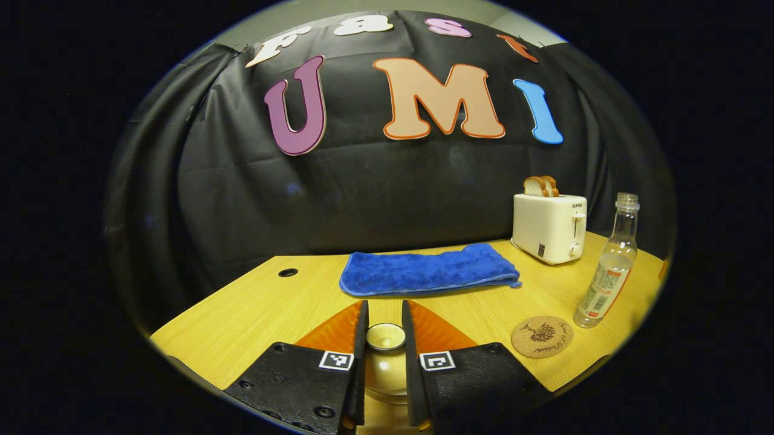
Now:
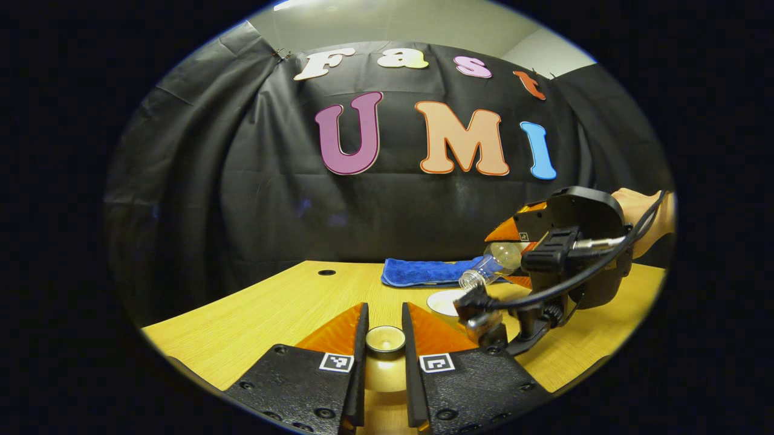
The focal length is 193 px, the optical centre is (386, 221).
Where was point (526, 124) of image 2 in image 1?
[520, 82]
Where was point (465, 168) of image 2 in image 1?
[447, 130]
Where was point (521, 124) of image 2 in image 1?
[514, 82]
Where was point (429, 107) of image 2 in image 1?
[391, 64]
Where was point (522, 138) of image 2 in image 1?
[517, 96]
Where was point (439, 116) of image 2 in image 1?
[406, 72]
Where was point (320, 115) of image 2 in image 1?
[268, 94]
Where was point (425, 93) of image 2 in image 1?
[388, 53]
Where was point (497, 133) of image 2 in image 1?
[485, 89]
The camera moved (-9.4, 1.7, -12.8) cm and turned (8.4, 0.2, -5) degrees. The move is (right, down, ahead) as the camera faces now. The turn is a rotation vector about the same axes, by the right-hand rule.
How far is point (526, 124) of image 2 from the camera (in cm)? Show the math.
Same point in image 1: (520, 82)
Lens distortion: too large to triangulate
Depth by eye ~ 55.5 cm
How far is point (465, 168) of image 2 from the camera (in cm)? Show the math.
Same point in image 1: (447, 130)
Lens distortion: too large to triangulate
Depth by eye ~ 59.3 cm
